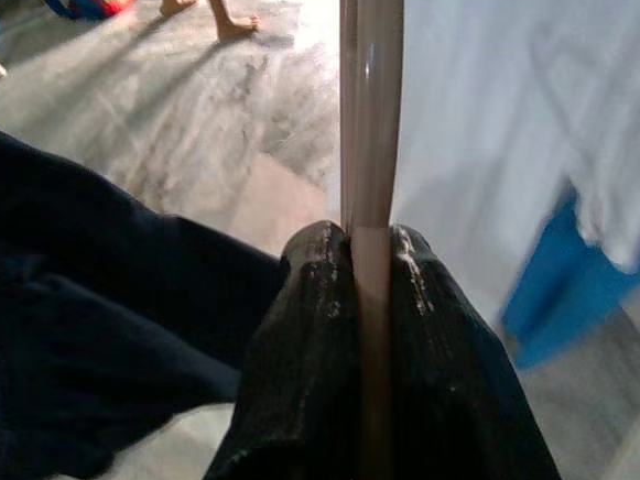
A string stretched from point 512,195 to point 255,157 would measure 73.8 cm.
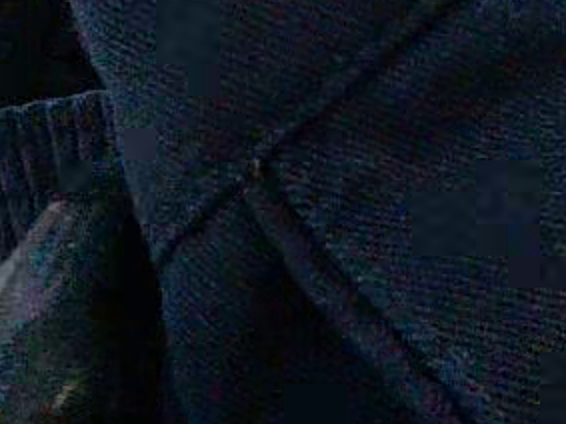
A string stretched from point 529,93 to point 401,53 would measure 1.1 cm.
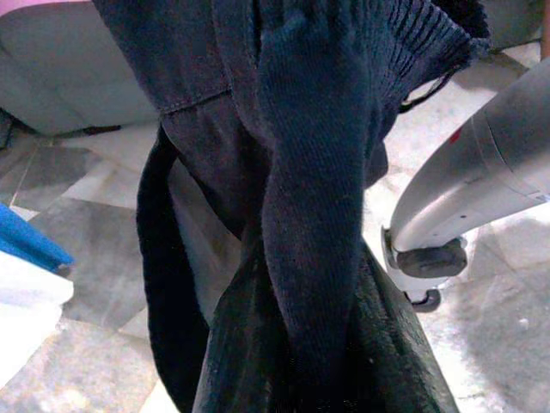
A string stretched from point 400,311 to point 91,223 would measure 100.5 cm.
